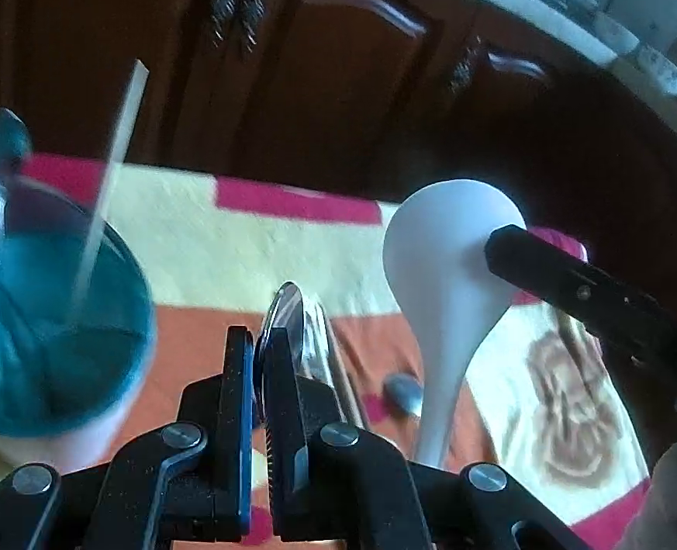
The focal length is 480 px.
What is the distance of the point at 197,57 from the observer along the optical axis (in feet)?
2.16

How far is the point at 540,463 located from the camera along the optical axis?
1.302 feet

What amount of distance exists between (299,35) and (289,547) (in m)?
0.68

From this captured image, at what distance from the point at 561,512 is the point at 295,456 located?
0.41 metres

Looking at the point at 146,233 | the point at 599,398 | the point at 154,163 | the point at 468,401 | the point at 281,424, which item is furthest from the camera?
the point at 154,163

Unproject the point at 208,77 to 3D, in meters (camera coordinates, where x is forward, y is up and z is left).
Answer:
(0.690, 0.311, 0.198)

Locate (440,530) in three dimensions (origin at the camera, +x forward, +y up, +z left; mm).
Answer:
(73, -44, -19)

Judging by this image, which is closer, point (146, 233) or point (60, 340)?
point (60, 340)

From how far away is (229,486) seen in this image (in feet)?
0.24

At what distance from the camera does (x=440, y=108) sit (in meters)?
0.86

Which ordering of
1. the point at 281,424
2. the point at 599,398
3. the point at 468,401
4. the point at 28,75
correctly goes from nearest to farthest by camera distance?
the point at 281,424 → the point at 468,401 → the point at 599,398 → the point at 28,75

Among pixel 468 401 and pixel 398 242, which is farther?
pixel 468 401

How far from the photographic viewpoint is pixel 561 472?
39.9 cm

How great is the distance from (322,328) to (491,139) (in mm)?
731

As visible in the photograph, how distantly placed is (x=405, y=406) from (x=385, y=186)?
66.9cm

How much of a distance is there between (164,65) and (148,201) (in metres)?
0.41

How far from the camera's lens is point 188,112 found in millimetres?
727

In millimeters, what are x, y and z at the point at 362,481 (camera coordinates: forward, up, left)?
(75, -34, -5)

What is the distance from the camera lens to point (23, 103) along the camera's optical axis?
61.2cm

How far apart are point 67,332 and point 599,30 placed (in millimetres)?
1424

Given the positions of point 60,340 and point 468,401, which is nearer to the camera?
point 60,340

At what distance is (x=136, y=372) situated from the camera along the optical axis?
19.0 centimetres

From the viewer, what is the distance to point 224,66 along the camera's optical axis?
26.86 inches
